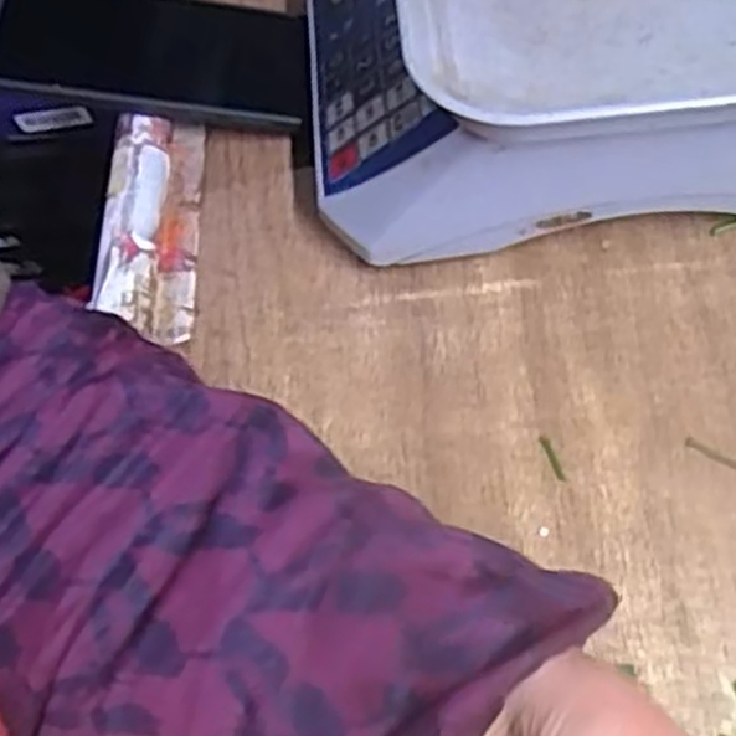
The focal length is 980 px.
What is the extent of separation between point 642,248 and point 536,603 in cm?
21.8

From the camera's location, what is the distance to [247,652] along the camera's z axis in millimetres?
283

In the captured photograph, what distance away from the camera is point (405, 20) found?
370 millimetres

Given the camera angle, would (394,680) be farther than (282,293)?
No

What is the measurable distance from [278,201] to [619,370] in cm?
18.5

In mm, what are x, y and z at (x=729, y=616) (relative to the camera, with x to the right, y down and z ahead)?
(134, 92, 353)

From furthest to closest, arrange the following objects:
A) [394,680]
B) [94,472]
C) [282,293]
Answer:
[282,293], [94,472], [394,680]

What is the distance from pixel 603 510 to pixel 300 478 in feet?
0.417

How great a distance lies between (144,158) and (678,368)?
0.262m

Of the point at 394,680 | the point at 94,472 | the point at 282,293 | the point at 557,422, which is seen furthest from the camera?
the point at 282,293

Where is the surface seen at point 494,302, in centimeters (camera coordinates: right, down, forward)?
(5.8, -3.0, 43.5)

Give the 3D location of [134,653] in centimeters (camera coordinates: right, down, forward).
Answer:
(-6.1, 7.7, 29.2)

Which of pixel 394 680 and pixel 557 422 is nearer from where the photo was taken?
pixel 394 680

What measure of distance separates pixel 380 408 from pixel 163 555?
0.135 m

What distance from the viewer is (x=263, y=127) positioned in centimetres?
49.2

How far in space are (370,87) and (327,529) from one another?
221mm

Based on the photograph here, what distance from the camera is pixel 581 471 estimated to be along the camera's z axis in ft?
1.276

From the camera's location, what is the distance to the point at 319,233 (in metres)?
0.469

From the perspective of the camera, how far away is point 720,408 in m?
0.394

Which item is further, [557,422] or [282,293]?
[282,293]

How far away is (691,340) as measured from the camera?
0.412m

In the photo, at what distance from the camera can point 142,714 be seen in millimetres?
294

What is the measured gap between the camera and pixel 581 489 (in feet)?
1.264
